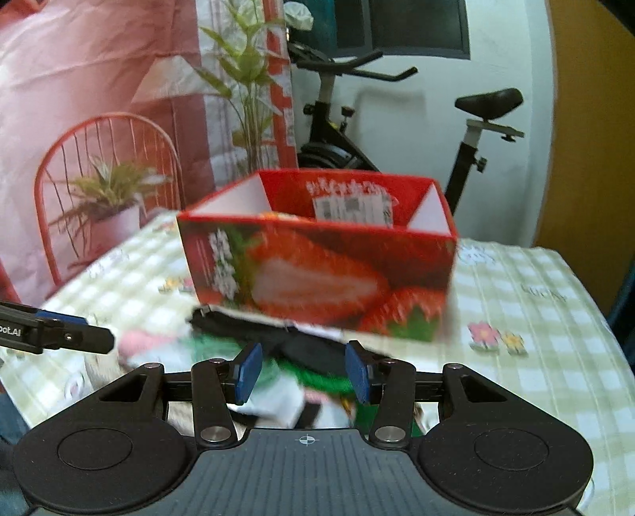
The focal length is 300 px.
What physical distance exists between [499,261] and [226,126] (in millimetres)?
813

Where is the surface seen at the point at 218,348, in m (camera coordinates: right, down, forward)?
(-0.083, 0.067, 0.269)

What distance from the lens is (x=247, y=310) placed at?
365 mm

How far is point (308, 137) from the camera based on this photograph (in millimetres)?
1173

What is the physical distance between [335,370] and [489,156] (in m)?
1.21

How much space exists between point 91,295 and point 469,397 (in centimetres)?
54.3

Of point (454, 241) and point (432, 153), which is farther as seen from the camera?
point (432, 153)

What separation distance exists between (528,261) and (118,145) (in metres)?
0.91

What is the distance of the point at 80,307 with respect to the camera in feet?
1.28

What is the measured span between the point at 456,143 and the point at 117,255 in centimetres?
126.5

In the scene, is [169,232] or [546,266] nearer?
[546,266]

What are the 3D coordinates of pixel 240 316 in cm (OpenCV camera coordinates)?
(-8.1, 4.8, 36.2)

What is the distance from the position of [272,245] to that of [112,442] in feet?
0.86

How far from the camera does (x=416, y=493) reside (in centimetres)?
3.9

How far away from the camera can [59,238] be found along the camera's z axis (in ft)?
1.64

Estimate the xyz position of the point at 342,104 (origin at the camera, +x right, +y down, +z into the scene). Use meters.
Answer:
(0.177, -0.837, 1.251)

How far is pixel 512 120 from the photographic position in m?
0.85

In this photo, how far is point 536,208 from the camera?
724mm

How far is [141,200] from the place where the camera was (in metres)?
0.66

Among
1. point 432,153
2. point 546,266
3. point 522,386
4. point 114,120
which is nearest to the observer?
point 522,386

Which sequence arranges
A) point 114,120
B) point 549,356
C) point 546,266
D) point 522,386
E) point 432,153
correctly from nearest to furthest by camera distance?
point 522,386 → point 549,356 → point 546,266 → point 114,120 → point 432,153

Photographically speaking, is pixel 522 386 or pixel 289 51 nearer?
pixel 522 386

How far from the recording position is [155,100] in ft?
1.92
